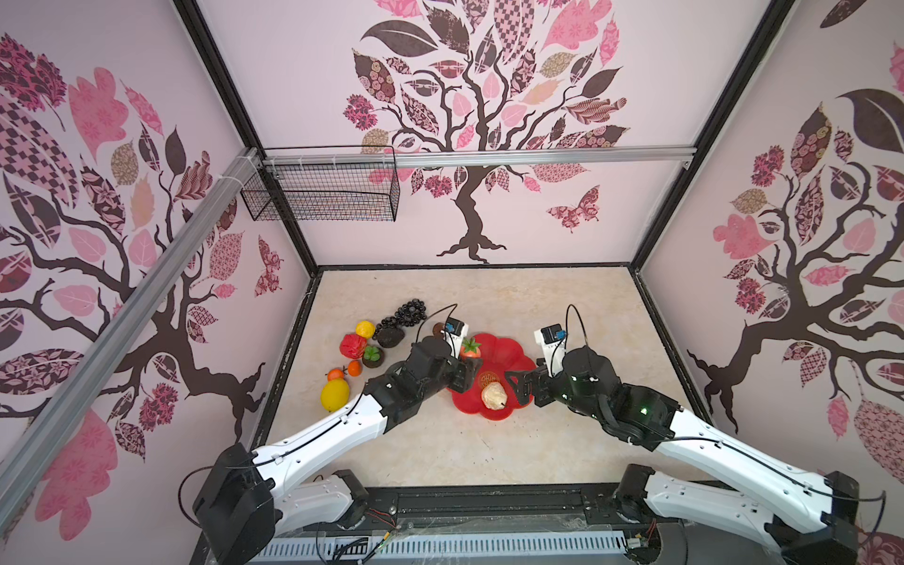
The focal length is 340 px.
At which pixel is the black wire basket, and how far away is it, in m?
(278, 193), 1.002 m
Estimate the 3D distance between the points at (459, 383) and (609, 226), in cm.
82.3
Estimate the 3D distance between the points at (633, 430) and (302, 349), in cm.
90.1
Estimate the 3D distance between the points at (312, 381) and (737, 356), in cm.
111.1
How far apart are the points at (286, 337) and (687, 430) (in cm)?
108.4
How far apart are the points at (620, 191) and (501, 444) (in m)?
0.846
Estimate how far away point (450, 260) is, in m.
1.264
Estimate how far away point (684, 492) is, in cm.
59.0
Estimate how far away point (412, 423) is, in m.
0.898
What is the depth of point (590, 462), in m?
0.818
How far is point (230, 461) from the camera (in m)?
0.420
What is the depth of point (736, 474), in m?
0.448
